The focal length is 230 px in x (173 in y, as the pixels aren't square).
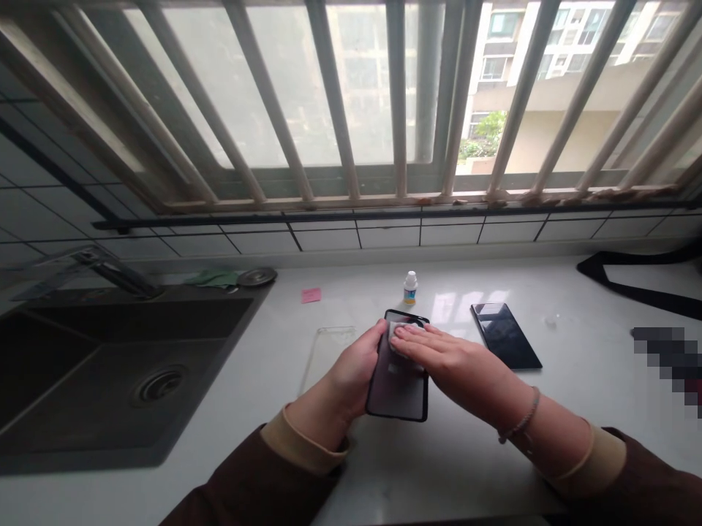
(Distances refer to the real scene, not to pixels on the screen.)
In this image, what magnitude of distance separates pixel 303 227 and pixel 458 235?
0.371m

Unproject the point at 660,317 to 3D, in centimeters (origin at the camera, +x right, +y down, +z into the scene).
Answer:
(57.4, 13.7, 32.7)

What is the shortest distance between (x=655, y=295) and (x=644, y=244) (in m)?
0.230

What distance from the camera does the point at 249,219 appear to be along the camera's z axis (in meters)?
0.578

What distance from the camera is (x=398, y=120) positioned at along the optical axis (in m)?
0.387

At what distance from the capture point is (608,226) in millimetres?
473

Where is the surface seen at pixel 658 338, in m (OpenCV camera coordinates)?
(0.501, 0.167, 0.287)

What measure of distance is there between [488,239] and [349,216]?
0.350 meters

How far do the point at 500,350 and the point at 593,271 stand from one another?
1.308 feet

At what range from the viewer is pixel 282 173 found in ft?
1.640

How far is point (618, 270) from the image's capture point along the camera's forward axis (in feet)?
1.366

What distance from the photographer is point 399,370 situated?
11.51 inches

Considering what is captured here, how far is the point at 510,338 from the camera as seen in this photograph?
0.358 m

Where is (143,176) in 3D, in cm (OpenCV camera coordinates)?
(-38.5, -22.0, 54.7)

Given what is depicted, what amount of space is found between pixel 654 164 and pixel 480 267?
45.1 cm

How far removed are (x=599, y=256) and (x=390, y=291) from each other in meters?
0.594

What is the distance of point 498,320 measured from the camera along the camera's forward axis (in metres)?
0.393

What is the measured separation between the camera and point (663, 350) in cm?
28.0
